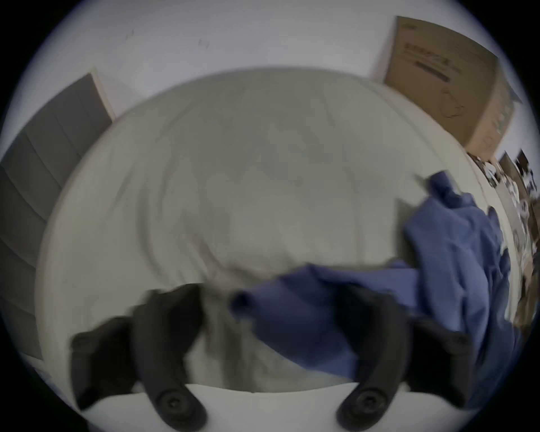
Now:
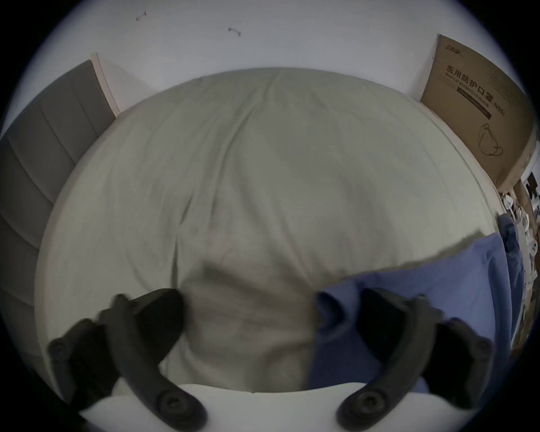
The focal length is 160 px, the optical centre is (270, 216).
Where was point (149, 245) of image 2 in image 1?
[136, 166]
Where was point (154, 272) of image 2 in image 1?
[135, 173]
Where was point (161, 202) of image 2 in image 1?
[145, 151]
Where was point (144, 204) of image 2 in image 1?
[137, 154]
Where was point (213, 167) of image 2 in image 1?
[170, 134]
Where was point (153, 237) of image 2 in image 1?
[139, 162]
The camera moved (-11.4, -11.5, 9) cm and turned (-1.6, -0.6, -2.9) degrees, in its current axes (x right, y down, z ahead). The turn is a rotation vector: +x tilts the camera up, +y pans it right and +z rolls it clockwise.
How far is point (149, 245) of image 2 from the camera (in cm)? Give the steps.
Match in image 1: (136, 166)
Lens distortion: too large to triangulate
Estimated depth ≈ 9.2 cm
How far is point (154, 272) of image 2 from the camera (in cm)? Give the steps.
Match in image 1: (135, 173)
Lens distortion: too large to triangulate
Estimated depth ≈ 8.3 cm
